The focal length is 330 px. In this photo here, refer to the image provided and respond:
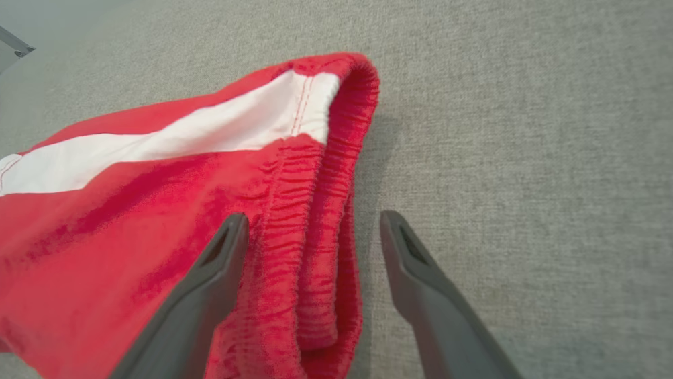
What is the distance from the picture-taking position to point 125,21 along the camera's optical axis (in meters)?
0.296

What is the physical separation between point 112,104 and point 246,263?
0.674 ft

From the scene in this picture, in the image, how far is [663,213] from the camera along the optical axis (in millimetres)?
103

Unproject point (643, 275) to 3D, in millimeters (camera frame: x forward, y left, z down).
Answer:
(99, -87, 25)

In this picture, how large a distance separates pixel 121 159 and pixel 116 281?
0.060 metres

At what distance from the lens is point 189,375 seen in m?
0.061

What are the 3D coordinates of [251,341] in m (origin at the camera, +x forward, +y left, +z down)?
(0.096, 0.026, 0.046)

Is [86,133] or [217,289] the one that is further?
[86,133]

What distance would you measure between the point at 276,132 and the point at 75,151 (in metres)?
0.155

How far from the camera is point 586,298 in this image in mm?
102

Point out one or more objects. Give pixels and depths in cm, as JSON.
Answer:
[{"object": "garment", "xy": [107, 243], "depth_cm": 15.4}]

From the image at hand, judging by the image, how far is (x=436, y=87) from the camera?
142 millimetres

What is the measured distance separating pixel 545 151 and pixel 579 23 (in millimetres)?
57

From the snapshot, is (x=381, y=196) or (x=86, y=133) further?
(x=86, y=133)

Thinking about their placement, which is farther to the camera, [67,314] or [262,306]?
[67,314]

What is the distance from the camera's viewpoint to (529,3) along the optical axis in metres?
0.144

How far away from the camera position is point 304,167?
11.0 cm

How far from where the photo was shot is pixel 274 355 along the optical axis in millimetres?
93
